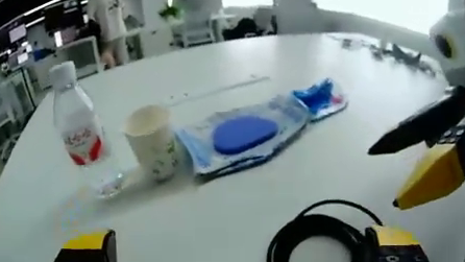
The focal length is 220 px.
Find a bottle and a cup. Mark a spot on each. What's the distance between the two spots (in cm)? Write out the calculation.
Bottle: pixel (76, 118), depth ≈ 19.0 cm
Cup: pixel (141, 126), depth ≈ 26.9 cm
Offset across the image ≈ 4.7 cm
Depth offset = 26.9 − 19.0 = 7.9 cm
Distance = √(offset across the image² + depth offset²) = √(4.7² + 7.9²) = 9.2 cm
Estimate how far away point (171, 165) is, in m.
0.28
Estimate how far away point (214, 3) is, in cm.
410.4
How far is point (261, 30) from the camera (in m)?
2.53
